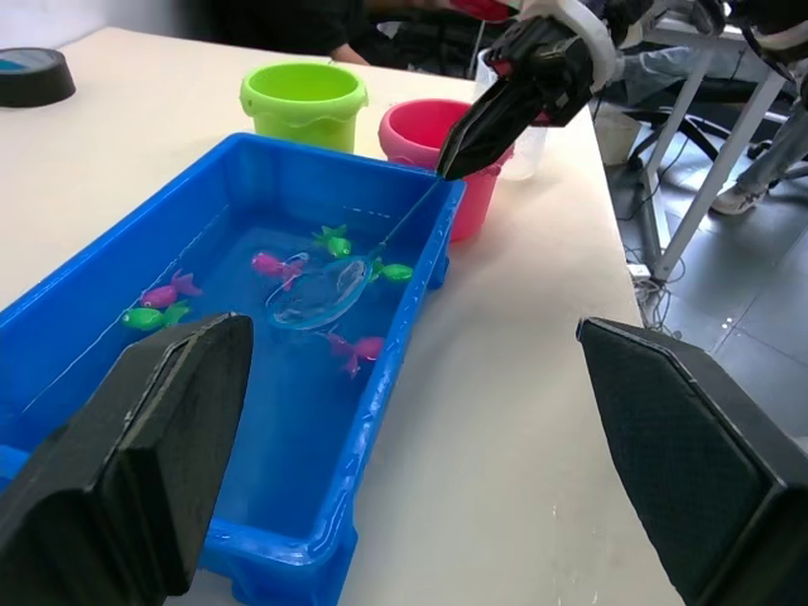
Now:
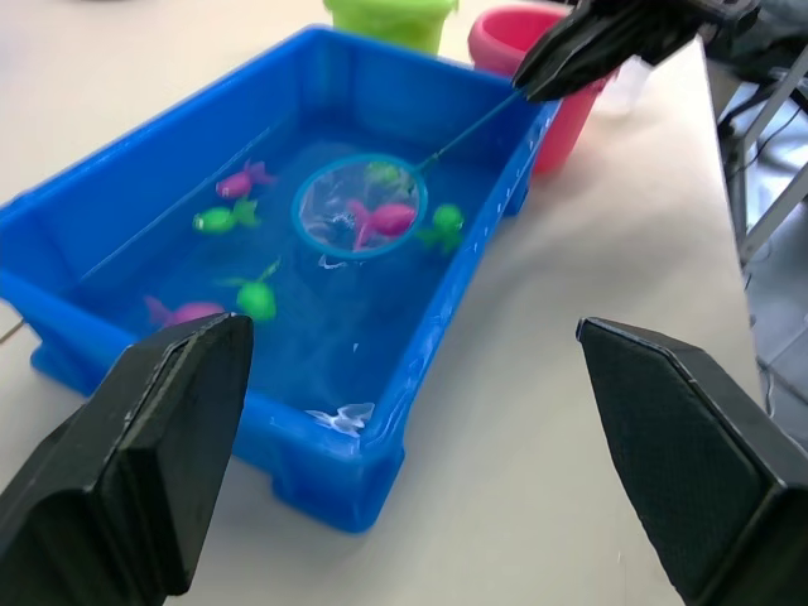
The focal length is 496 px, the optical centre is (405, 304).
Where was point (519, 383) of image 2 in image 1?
[457, 448]
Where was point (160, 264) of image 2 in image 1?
hidden
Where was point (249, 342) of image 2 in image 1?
on the gripper
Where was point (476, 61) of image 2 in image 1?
[387, 155]
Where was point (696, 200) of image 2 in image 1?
[598, 250]
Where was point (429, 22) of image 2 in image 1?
[343, 119]
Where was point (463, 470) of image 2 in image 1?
[415, 541]
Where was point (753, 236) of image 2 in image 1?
[667, 257]
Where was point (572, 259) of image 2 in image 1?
[495, 321]
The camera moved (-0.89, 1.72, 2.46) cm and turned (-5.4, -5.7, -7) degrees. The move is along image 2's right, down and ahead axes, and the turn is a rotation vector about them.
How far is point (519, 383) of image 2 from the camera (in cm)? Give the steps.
Same point in image 1: (457, 448)
Lens distortion: small
Corrected for the turn = (457, 448) rotated by (5.4, 5.7, 7) degrees = (491, 408)
Shift in x = 491 − 519 = -28 px
Pixels from centre = 491 − 405 = 86 px
Depth = (focal length × move right − pixels from centre × move ahead) / shift = (496 × (-0.89) − 86 × 2.46) / (-28) = (-441.44 − 211.56) / (-28) = -653 / (-28) = 23.3 cm
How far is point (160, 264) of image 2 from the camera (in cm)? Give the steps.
Same point in image 1: hidden, so can't triangulate
Depth by eye ≈ 24.9 cm
